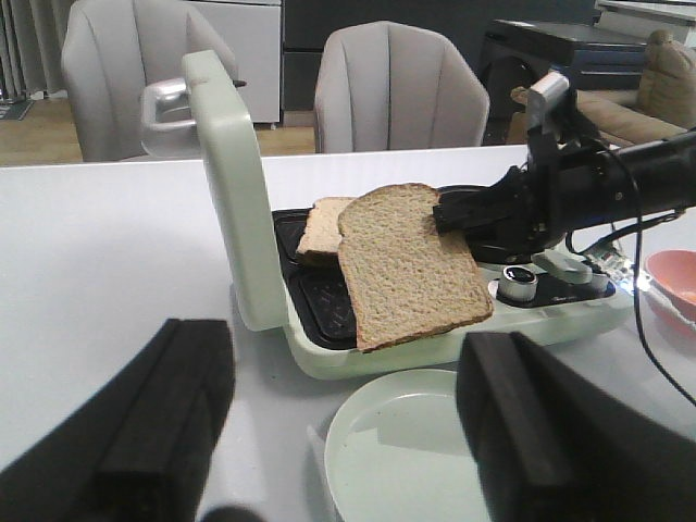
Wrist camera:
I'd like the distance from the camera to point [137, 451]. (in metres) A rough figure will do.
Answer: 0.07
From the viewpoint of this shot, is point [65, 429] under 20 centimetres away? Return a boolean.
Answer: true
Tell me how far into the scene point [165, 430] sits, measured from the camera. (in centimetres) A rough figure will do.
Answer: 8
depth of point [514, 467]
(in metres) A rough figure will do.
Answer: 0.08
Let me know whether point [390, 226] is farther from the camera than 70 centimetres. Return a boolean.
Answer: false
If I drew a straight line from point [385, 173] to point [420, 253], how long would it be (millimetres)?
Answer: 501
